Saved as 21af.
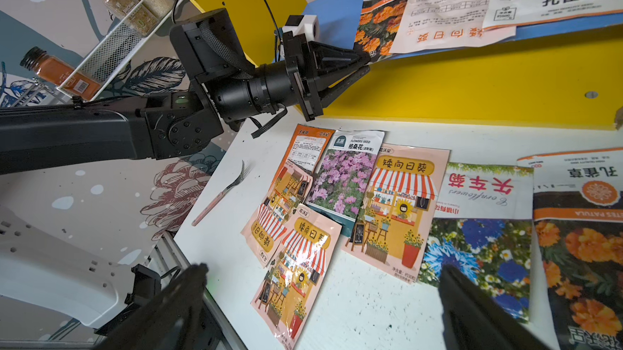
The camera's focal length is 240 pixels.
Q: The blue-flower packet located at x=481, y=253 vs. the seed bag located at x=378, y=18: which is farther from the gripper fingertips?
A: The seed bag
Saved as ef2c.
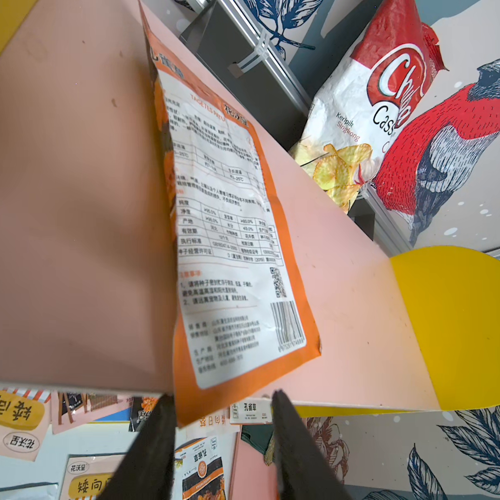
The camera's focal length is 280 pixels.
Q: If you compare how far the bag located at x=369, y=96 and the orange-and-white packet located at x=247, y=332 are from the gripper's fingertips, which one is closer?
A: The orange-and-white packet
